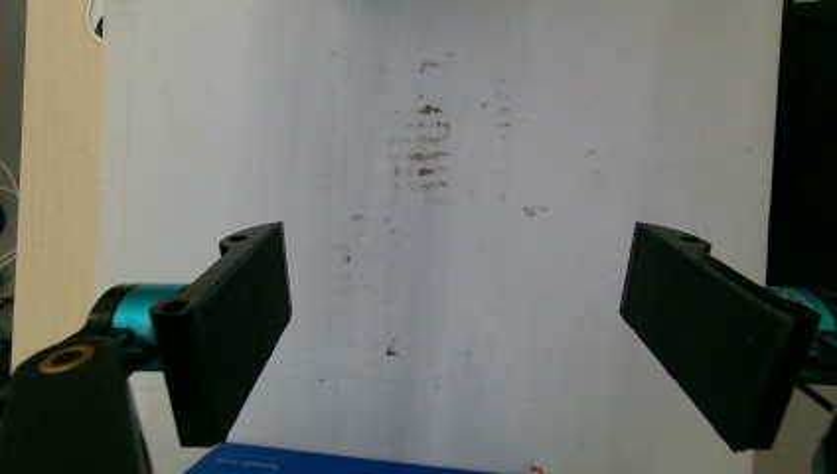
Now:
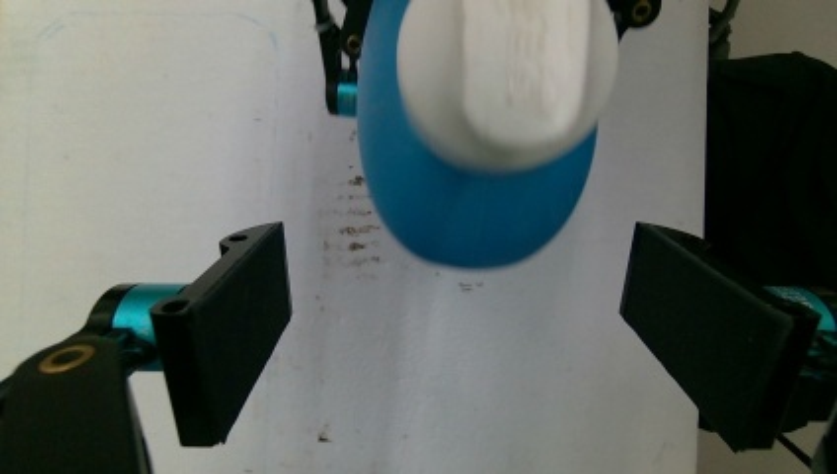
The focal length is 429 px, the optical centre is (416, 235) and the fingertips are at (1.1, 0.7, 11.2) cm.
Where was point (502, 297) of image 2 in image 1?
[565, 221]
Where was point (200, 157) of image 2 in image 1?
[281, 89]
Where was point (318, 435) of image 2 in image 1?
[386, 349]
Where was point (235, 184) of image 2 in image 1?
[313, 115]
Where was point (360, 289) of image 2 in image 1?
[428, 212]
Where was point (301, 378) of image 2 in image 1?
[371, 295]
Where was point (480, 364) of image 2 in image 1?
[542, 285]
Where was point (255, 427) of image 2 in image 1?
[328, 339]
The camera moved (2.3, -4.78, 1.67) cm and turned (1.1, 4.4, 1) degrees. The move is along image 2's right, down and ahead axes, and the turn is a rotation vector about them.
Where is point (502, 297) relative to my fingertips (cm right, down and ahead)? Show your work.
Match in image 1: (565, 221)
Lens distortion: small
Corrected for the turn = (565, 221) rotated by (-1.1, -4.4, -1) degrees = (529, 227)
Shift in y = 227 - 297 = -70 px
Pixels from centre = 227 - 235 = -8 px
Depth = (focal length * move down - pixels from centre * move ahead) / shift = (429 * (-4.78) - (-8) * 1.67) / (-70) = (-2050.62 - (-13.36)) / (-70) = -2037.26 / (-70) = 29.1 cm
Right of the camera = (x - centre x) * depth / focal length = (502 - 416) * 29.1 / 429 = 5.8 cm
Down from the camera = (y - centre y) * depth / focal length = (297 - 235) * 29.1 / 429 = 4.2 cm
Offset = (right, down, depth) - fingertips = (5.8, 4.2, 29.1) - (1.1, 0.7, 11.2) = (4.7, 3.5, 17.9) cm
Would the fingertips close on that exact spot? no
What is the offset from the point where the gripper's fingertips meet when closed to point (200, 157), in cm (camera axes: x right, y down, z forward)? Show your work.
Match in image 1: (281, 89)
Lens distortion: small
Corrected for the turn = (281, 89) rotated by (-1.1, -4.4, -1) degrees = (242, 97)
Shift in y = 97 - 157 = -60 px
Pixels from centre = 97 - 235 = -138 px
Depth = (focal length * move down - pixels from centre * move ahead) / shift = (429 * (-4.78) - (-138) * 1.67) / (-60) = (-2050.62 - (-230.46)) / (-60) = -1820.16 / (-60) = 30.3 cm
Right of the camera ≈ -15.4 cm
Down from the camera ≈ -5.6 cm
Offset = (right, down, depth) - fingertips = (-15.4, -5.6, 30.3) - (1.1, 0.7, 11.2) = (-16.5, -6.3, 19.1) cm
Would the fingertips close on that exact spot? no
